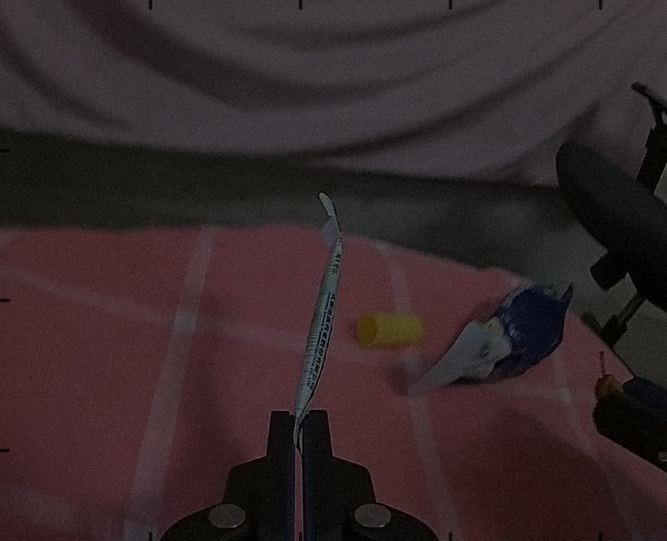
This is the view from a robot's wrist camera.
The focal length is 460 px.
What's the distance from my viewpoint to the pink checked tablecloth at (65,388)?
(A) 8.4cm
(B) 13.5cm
(B)
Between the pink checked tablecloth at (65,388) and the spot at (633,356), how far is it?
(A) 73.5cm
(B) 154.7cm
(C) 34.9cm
(B)
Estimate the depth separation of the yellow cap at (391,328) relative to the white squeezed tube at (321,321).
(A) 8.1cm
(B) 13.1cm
(A)
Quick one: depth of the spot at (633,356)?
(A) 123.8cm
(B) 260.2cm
(A)
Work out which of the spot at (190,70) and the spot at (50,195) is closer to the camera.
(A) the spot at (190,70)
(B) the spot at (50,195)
(A)
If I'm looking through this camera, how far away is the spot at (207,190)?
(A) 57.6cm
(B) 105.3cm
(B)
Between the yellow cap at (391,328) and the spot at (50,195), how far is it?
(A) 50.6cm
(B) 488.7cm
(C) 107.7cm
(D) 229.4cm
(C)
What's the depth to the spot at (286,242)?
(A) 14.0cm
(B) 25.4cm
(B)
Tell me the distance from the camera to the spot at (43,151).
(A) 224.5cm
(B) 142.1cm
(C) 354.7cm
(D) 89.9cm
(D)
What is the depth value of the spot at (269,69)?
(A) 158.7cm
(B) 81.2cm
(B)
